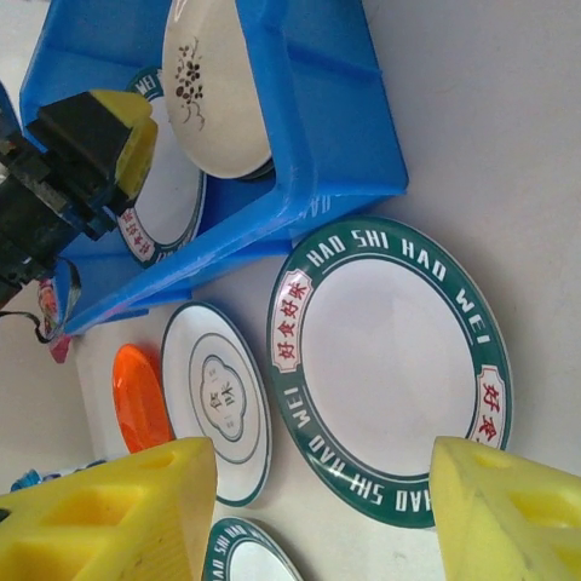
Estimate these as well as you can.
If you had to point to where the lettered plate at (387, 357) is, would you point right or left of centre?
Right.
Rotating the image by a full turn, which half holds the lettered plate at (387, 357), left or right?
Right.
